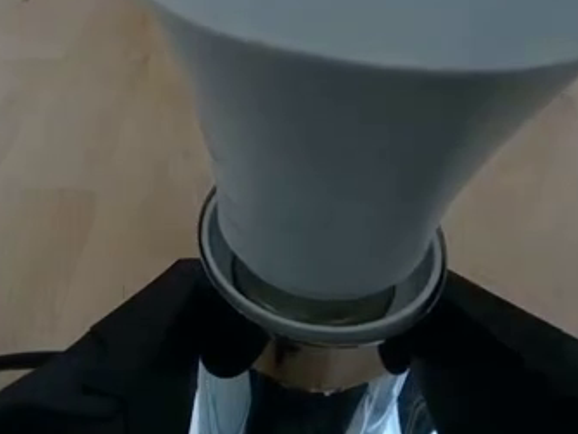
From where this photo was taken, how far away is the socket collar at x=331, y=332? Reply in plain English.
About 3.1 inches.

